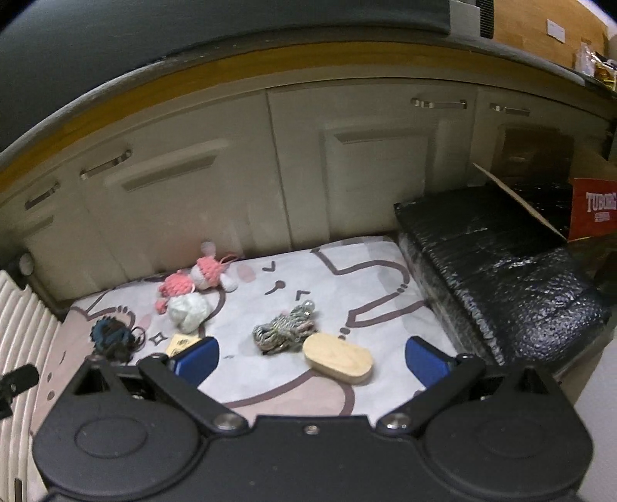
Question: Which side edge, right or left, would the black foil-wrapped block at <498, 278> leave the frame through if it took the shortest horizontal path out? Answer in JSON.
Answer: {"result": "right"}

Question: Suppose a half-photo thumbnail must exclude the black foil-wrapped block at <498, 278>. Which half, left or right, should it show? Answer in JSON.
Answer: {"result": "left"}

